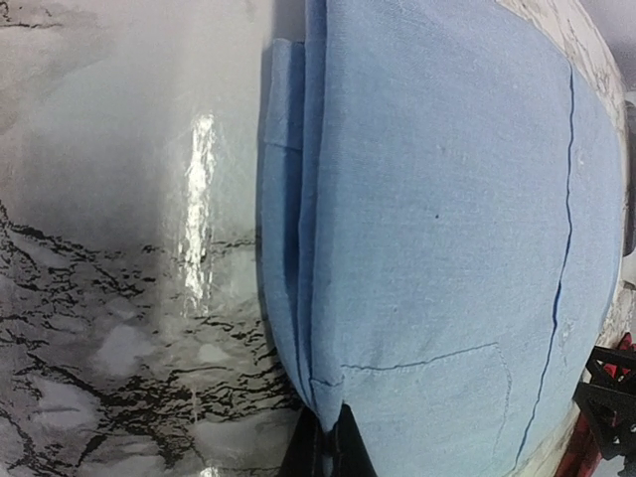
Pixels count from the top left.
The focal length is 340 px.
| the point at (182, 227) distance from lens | 7.3 centimeters |
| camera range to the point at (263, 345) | 8.6 centimeters |
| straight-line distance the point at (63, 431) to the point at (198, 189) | 7.4 centimeters |
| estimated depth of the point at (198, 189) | 7.4 centimeters |
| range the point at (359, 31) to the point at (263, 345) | 9.5 centimeters |
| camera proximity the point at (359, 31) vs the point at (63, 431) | the point at (63, 431) |
